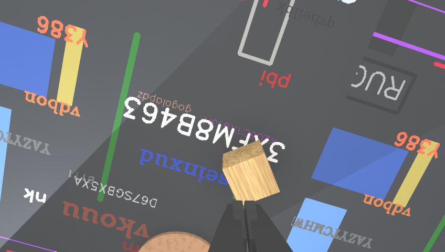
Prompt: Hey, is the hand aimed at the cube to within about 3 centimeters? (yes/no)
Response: yes

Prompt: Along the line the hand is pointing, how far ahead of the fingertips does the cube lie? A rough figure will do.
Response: 7 centimeters

